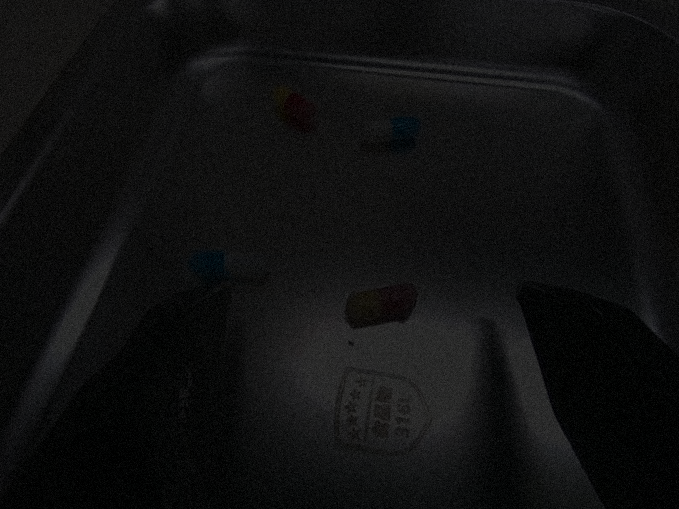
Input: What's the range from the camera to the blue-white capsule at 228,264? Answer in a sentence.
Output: The depth of the blue-white capsule at 228,264 is 12.0 centimetres.
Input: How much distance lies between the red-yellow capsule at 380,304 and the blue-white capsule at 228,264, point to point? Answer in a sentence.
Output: Measured in 3D, the distance from the red-yellow capsule at 380,304 to the blue-white capsule at 228,264 is 4.5 centimetres.
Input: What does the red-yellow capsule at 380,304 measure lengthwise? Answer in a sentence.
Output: The estimate for the length of the red-yellow capsule at 380,304 is 2.0 centimetres.
